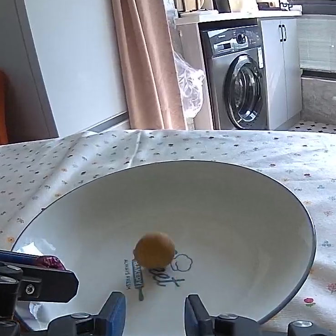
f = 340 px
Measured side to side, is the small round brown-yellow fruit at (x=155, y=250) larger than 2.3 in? Nope
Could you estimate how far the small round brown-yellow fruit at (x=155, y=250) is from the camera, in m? Roughly 0.236 m.
